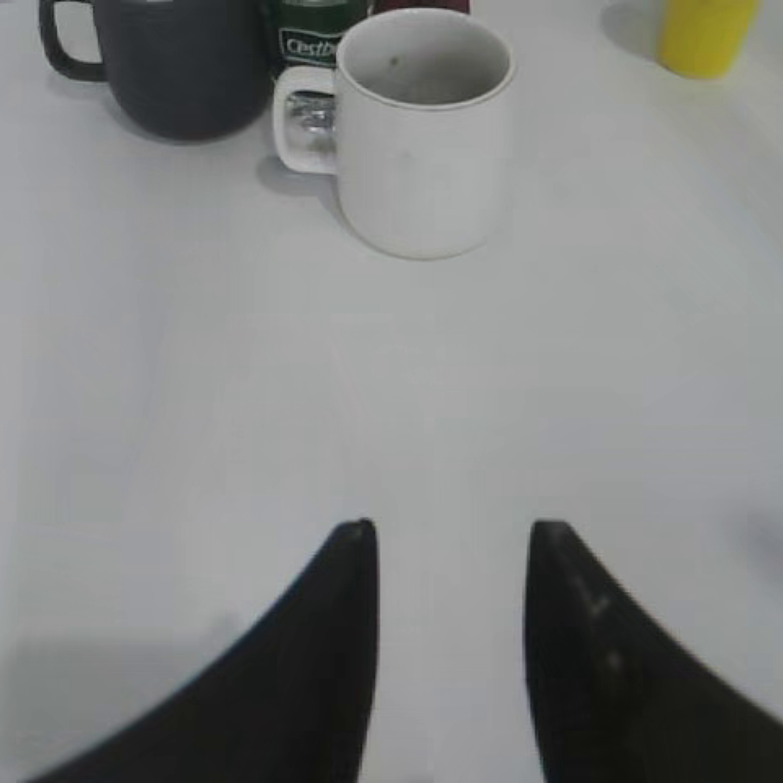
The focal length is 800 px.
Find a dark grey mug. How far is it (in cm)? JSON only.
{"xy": [181, 64], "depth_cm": 41.3}
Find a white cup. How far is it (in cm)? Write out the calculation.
Location: (418, 159)
Edge pixels: (275, 128), (511, 136)
Size in the image = √((511 − 275)² + (136 − 128)²) = 236 px
Actual size ≈ 11.4 cm
Depth = focal length × actual size ÷ size in the image = 800 × 11.4 ÷ 236 = 38.6 cm
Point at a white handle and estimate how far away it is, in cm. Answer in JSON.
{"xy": [297, 80], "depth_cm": 37.5}
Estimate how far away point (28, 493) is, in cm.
31.4
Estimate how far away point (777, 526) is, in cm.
31.3
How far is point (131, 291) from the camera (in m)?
0.38
